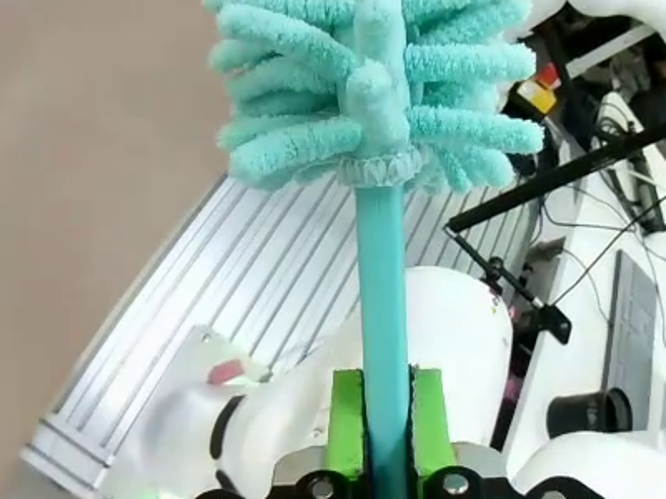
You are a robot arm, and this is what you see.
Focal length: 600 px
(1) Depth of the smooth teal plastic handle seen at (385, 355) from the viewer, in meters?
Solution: 0.126 m
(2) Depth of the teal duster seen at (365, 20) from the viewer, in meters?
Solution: 0.100 m
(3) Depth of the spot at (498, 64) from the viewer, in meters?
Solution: 0.109 m
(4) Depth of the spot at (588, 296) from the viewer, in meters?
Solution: 0.954 m
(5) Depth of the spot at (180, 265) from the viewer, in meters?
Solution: 0.684 m
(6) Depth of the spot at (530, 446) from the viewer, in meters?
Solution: 0.782 m
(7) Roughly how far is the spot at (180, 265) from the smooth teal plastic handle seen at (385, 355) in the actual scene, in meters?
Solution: 0.589 m
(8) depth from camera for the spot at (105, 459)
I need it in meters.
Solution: 0.580 m
